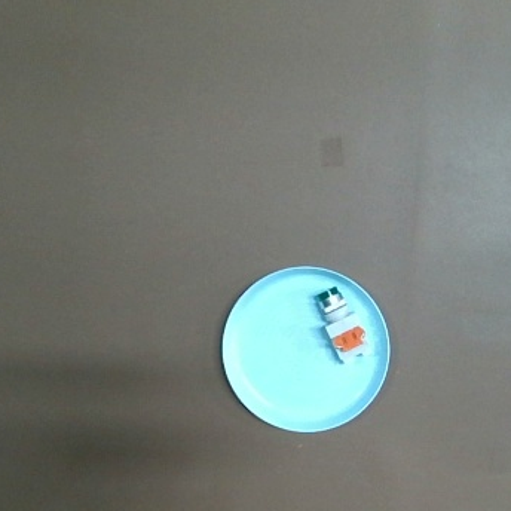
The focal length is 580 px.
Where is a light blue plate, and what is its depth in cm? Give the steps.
Position in the image: (285, 373)
Edges: (223, 349), (389, 349)
Size in the image = 389 − 223 = 166 px
True size ≈ 18.3 cm
Depth = focal length × true size ÷ size in the image = 580 × 18.3 ÷ 166 = 63.9 cm
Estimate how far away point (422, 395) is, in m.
0.645
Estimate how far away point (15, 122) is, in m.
0.627
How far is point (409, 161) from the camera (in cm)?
60.9
